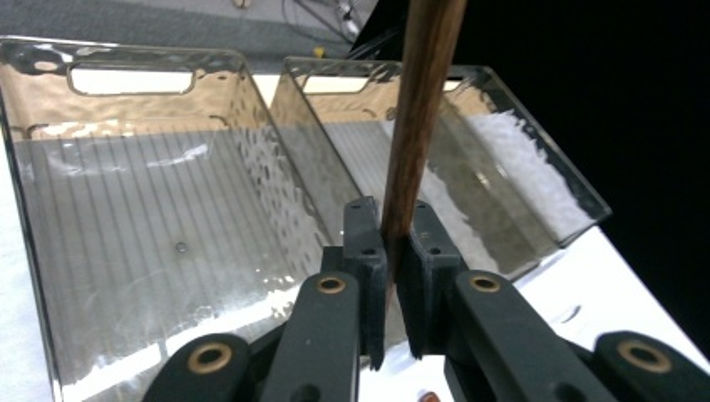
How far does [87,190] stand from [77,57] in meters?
0.091

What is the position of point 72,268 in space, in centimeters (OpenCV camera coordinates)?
(-18.0, 4.3, 23.0)

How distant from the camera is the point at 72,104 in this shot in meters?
0.272

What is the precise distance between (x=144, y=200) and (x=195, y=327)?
0.105 metres

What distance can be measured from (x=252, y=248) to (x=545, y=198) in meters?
0.403

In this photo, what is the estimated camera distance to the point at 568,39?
702mm

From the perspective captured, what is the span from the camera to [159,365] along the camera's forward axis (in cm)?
22.4

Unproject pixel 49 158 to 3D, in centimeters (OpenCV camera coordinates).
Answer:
(-22.1, -3.1, 26.1)

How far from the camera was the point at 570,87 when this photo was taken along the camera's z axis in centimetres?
73.0

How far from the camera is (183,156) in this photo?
1.015ft

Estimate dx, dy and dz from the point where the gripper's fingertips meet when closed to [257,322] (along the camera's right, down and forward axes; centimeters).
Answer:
(-8.1, 8.0, 15.0)

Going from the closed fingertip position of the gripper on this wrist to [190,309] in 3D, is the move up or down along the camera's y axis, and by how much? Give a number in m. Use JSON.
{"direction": "down", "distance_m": 0.066}

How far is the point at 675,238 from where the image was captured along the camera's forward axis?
0.646m

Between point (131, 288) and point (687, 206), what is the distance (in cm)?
81.9

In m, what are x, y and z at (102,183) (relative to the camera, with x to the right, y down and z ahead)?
(-0.187, -0.014, 0.268)

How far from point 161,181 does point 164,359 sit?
135 mm

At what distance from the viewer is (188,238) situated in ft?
0.898

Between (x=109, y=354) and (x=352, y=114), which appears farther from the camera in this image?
(x=352, y=114)

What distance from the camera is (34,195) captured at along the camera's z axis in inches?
9.02

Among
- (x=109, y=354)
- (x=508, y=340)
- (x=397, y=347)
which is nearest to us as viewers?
(x=508, y=340)

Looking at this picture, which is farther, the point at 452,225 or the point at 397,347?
the point at 452,225

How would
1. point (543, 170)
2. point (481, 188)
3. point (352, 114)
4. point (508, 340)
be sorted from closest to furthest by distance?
point (508, 340) < point (481, 188) < point (352, 114) < point (543, 170)

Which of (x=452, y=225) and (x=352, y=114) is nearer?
(x=452, y=225)

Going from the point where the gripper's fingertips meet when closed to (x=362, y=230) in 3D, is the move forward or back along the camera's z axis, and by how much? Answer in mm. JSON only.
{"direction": "back", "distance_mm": 22}

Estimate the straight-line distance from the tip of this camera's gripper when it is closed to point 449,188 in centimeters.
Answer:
29.7

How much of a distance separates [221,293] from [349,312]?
0.227m

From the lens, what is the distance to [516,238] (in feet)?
1.121
